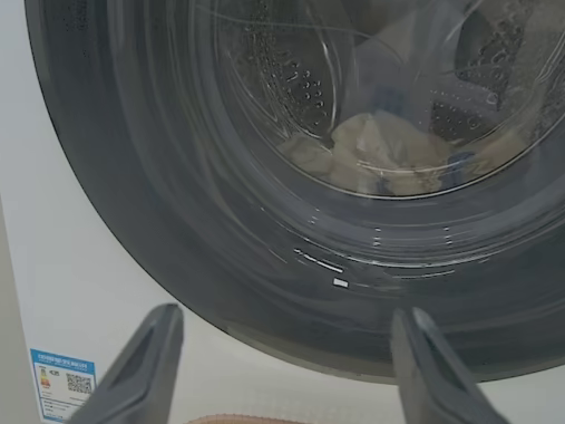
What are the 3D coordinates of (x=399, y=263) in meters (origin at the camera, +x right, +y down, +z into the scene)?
(0.093, 0.042, 0.428)

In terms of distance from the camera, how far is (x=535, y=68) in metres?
0.37

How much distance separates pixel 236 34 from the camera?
377mm

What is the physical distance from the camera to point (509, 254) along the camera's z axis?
1.294 ft

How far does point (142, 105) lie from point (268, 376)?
0.893 ft

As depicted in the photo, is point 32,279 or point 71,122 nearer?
point 71,122

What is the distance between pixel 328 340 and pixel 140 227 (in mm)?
167

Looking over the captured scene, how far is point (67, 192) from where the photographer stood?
0.43 metres

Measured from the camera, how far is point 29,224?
0.46 metres

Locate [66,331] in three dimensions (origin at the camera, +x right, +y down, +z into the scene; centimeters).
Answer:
(-20.6, 11.5, 51.2)

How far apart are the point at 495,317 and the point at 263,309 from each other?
0.17 meters

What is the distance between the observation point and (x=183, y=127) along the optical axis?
394 millimetres

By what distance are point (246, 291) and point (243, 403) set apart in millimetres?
166

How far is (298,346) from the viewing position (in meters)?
0.42

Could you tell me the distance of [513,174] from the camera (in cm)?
40.1

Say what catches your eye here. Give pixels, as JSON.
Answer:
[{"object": "clothes", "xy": [380, 154]}]
